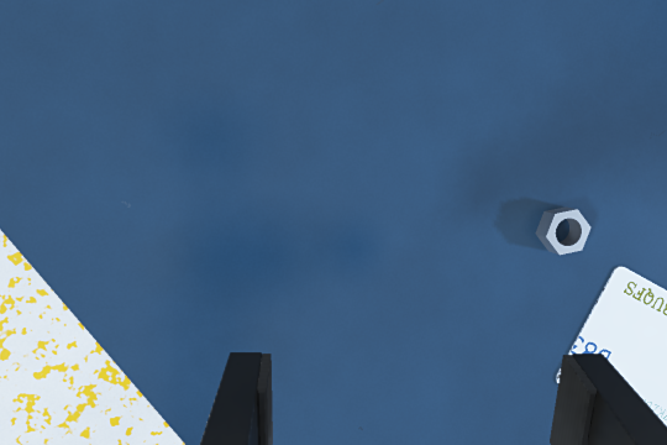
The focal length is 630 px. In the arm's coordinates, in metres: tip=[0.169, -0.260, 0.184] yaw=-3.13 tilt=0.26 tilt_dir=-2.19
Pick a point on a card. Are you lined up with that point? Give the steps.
Card: pixel (656, 351)
Spot straight below the gripper: (335, 294)
Offset right in the image ≈ 0.136 m
Offset up in the image ≈ -0.029 m
Image right, in the arm's axes = (cos(yaw), sin(yaw)) = (cos(-3.13), sin(-3.13)) = (-1.000, -0.012)
Image up, in the arm's axes = (-sin(yaw), cos(yaw)) = (0.012, -1.000)
Move = offset right · image right + offset up · image up = 0.136 · (-1.000, -0.012) + (-0.029) · (0.012, -1.000) = (-0.136, 0.027) m
Target = tip + move = (0.169, -0.260) + (-0.136, 0.027) = (0.033, -0.233) m
Length of the move = √((-0.136)² + 0.027²) = 0.139 m
Lined up (within 0.02 m)? 0.139 ≥ 0.02, so no
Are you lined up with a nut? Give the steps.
Nut: pixel (573, 235)
Spot straight below the gripper: (335, 294)
Offset right in the image ≈ 0.093 m
Offset up in the image ≈ 0.022 m
Image right, in the arm's axes = (cos(yaw), sin(yaw)) = (cos(-3.13), sin(-3.13)) = (-1.000, -0.012)
Image up, in the arm's axes = (-sin(yaw), cos(yaw)) = (0.012, -1.000)
Move = offset right · image right + offset up · image up = 0.093 · (-1.000, -0.012) + 0.022 · (0.012, -1.000) = (-0.093, -0.023) m
Target = tip + move = (0.169, -0.260) + (-0.093, -0.023) = (0.076, -0.283) m
Length of the move = √((-0.093)² + (-0.023)²) = 0.096 m
Lined up (within 0.02 m)? 0.096 ≥ 0.02, so no
